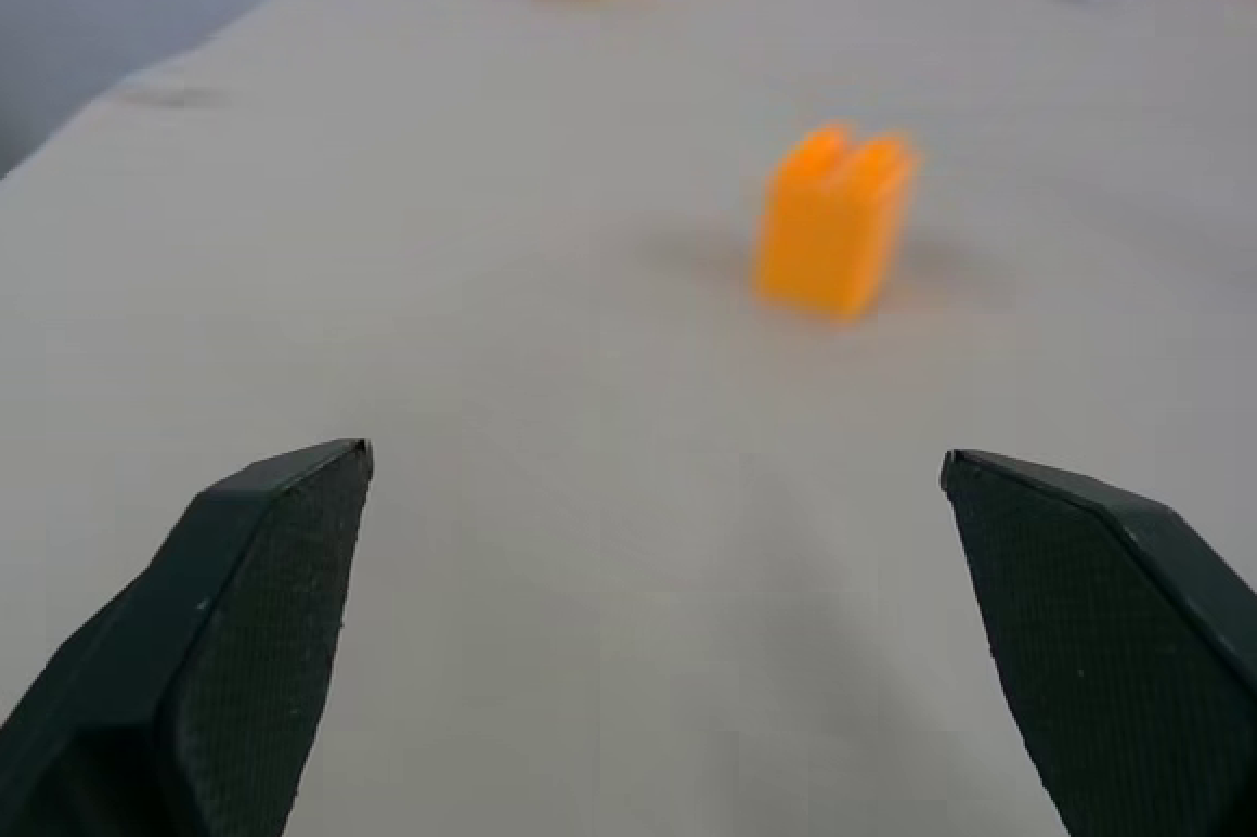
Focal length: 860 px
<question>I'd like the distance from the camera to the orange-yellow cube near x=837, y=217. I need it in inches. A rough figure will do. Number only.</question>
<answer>9</answer>
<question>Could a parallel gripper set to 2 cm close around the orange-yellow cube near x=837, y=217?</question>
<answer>Nope</answer>
